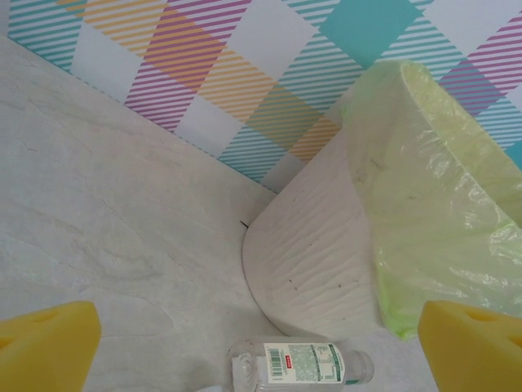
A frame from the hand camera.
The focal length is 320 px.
**Question:** In the camera view, which horizontal direction from the gripper is the bottle in?
**Answer:** right

**Question:** Moving right, would the gripper be retreating from the white label? Answer yes or no.
**Answer:** no

